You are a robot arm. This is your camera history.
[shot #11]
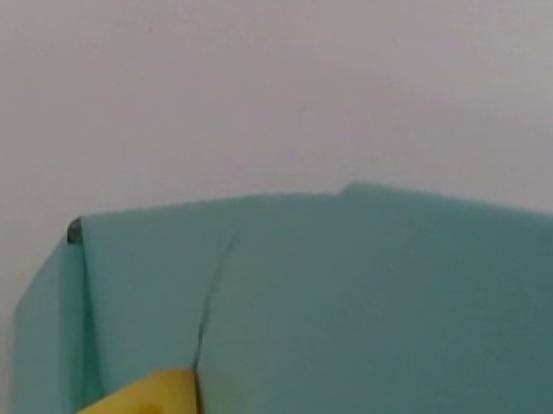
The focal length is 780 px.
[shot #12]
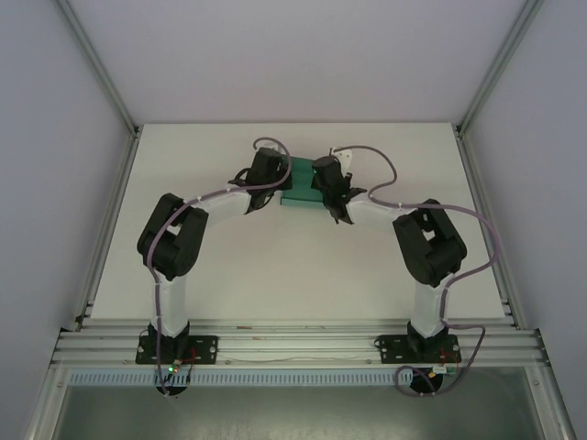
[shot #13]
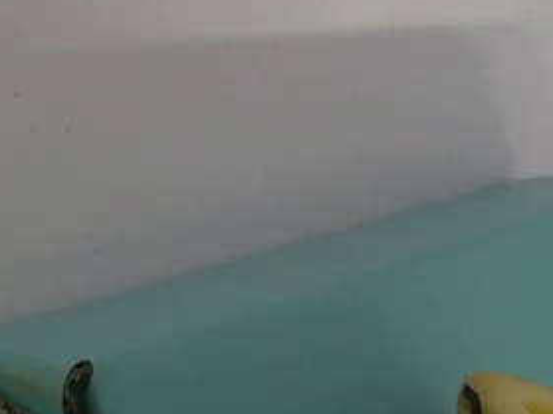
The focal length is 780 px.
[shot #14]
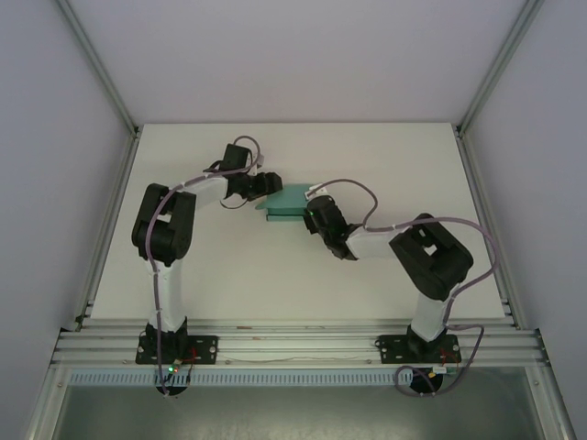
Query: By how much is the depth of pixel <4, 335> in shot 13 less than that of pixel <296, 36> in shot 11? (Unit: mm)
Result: 131 millimeters
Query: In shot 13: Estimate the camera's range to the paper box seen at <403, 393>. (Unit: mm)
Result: 100 millimeters
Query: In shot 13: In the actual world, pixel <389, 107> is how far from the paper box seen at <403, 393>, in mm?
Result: 82 millimeters
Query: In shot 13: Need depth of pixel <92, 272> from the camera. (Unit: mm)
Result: 123 millimeters
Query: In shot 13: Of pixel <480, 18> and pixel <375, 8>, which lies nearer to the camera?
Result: Pixel <375, 8>
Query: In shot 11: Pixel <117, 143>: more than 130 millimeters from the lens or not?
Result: Yes
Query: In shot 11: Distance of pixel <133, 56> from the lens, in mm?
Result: 208 millimeters
